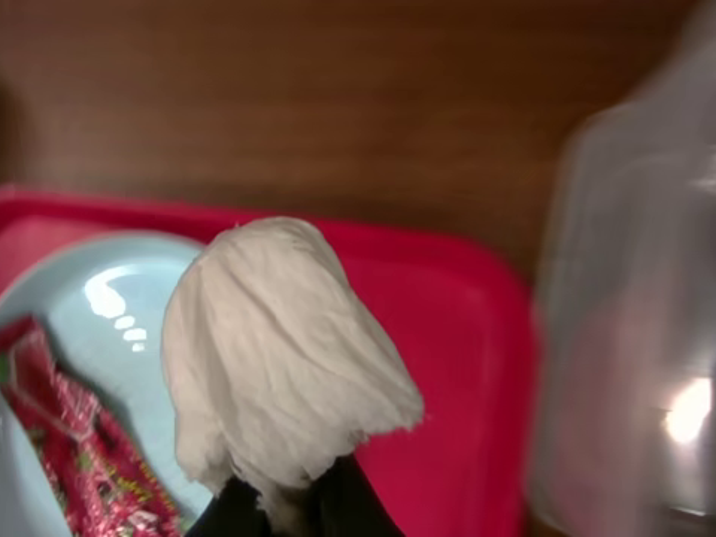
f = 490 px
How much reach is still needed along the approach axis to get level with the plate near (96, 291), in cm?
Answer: 14.0 cm
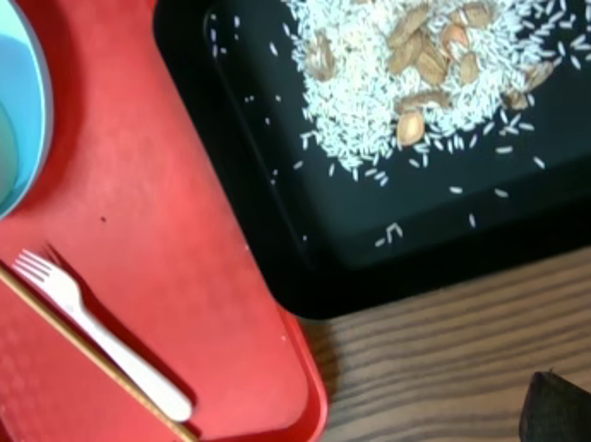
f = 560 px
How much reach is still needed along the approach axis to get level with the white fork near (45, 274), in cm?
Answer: 25.3 cm
